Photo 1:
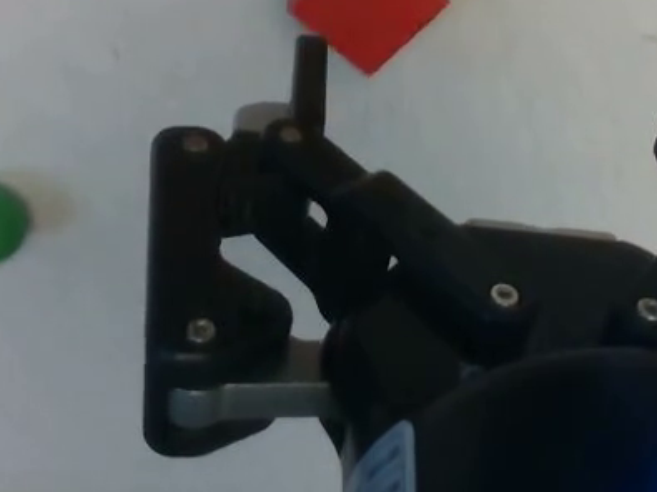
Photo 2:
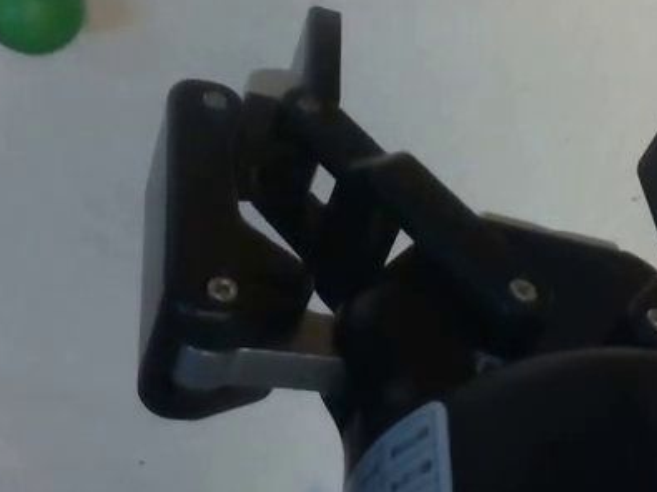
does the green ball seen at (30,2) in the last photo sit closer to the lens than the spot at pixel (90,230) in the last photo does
yes
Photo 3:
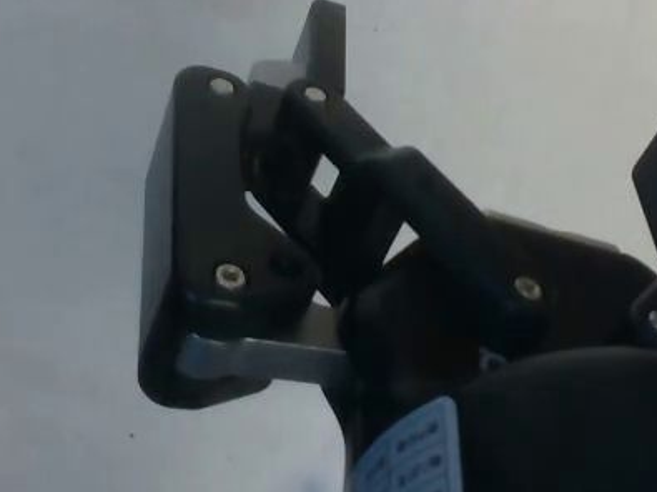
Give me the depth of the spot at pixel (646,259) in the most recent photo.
around 55.8 centimetres
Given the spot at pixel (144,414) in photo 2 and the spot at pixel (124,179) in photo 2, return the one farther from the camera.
the spot at pixel (144,414) in photo 2
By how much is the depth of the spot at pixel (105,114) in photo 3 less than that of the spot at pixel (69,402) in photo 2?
18.1 centimetres
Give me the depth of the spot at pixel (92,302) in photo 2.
around 60.4 centimetres
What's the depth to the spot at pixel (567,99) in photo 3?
around 48.1 centimetres
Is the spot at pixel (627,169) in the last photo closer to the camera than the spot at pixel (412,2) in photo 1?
no
